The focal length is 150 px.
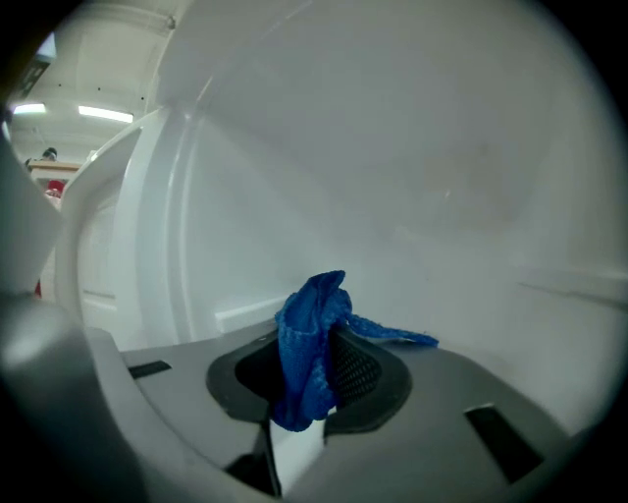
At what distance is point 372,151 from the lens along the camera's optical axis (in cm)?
14.9

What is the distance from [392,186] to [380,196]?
18 millimetres

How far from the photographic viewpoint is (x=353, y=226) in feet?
0.566

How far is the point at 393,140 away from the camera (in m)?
0.134

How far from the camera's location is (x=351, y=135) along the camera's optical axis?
156mm

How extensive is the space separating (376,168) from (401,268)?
116 mm

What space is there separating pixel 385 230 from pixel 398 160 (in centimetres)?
8.0

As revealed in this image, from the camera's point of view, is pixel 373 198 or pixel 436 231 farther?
pixel 373 198

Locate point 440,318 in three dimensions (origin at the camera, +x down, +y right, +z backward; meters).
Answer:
(0.075, 0.134, -0.122)

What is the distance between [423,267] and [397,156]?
123 millimetres

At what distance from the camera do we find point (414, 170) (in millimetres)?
129

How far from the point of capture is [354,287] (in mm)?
177

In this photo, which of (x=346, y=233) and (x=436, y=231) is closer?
(x=436, y=231)

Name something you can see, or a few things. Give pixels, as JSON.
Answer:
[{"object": "blue cloth", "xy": [312, 329]}]

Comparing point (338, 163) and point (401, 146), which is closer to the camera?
point (401, 146)

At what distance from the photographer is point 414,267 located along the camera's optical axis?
0.455 ft

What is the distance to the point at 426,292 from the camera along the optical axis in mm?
131

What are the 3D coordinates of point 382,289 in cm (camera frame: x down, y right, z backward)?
(4.7, 7.8, -15.8)
